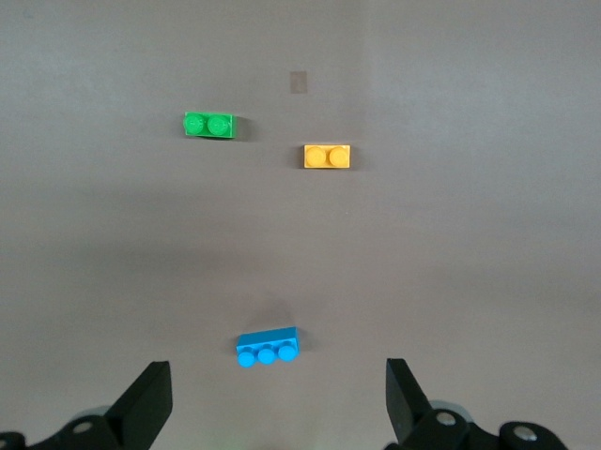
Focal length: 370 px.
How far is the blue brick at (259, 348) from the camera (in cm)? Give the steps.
Real size ≈ 9.6 cm
Endpoints: (237, 351), (299, 343)
Size in the image = √((299 − 237)² + (351 − 343)²) = 63 px
Depth = focal length × real size / size in the image = 370 × 9.6 / 63 = 56.4 cm
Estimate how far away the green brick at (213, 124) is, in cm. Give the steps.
Real size ≈ 6.8 cm
Endpoints: (183, 123), (235, 126)
Size in the image = √((235 − 183)² + (126 − 123)²) = 52 px
Depth = focal length × real size / size in the image = 370 × 6.8 / 52 = 48.4 cm
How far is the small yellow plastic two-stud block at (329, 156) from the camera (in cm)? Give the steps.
Real size ≈ 6.1 cm
Endpoints: (304, 156), (349, 156)
Size in the image = 349 − 304 = 45 px
Depth = focal length × real size / size in the image = 370 × 6.1 / 45 = 50.2 cm
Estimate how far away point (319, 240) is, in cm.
56.9
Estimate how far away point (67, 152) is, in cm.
53.3
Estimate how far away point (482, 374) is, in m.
0.628
